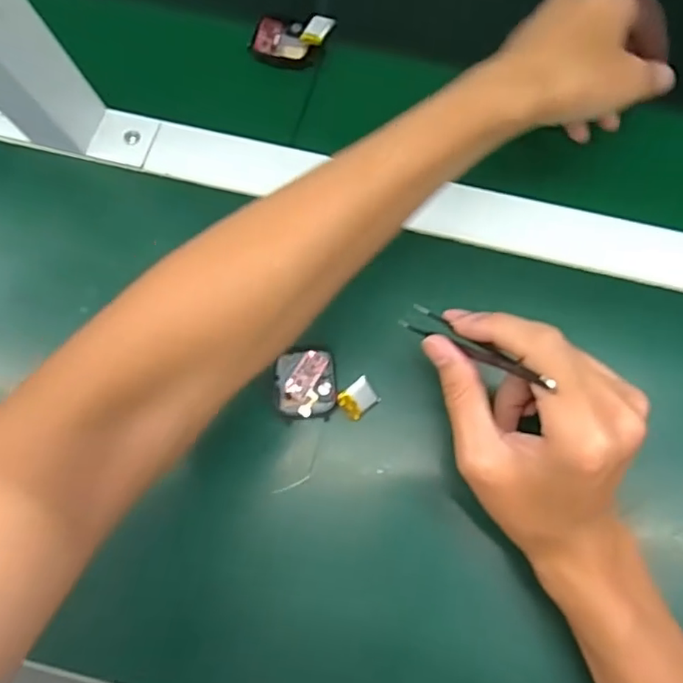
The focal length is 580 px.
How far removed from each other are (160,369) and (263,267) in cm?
5.9

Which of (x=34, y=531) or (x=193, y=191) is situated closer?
(x=34, y=531)

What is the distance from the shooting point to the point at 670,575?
1.042 feet

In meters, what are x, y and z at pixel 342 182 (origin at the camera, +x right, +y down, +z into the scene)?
(0.002, -0.072, 0.259)

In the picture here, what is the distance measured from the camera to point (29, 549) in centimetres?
19.1

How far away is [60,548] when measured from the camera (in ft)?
0.660

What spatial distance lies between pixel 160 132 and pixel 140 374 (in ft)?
0.816

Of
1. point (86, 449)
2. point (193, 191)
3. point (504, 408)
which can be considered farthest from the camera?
point (193, 191)

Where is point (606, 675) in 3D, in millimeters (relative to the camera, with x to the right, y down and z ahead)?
(128, 160, 266)

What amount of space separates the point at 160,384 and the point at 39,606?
8.2cm

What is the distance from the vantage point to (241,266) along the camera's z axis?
0.249 metres

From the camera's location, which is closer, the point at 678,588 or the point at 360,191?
the point at 360,191

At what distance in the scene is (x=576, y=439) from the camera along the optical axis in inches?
9.23

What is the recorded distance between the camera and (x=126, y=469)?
0.228 metres

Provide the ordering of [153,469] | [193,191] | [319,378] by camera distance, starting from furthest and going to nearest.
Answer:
[193,191]
[319,378]
[153,469]

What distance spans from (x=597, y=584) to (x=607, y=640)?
2.6cm

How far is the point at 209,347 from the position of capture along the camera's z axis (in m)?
0.246

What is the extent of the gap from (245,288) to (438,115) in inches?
4.72

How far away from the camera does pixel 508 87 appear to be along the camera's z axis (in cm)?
27.1

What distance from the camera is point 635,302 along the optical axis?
1.185 feet

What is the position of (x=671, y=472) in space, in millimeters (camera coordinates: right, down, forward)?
(201, 79, 331)

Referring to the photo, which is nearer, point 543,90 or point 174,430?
point 174,430

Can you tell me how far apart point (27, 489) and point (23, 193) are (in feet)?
1.044
